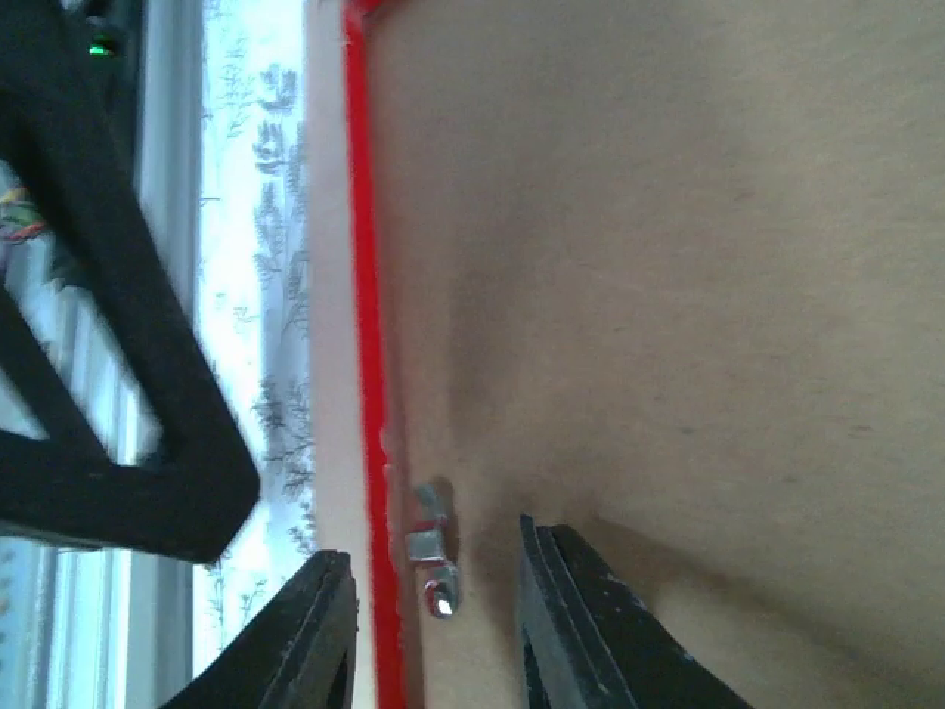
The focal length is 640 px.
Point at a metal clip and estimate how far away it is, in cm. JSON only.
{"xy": [428, 538], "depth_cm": 12.0}
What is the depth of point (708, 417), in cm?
9.3
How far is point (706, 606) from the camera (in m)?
0.088
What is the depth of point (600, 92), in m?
0.121
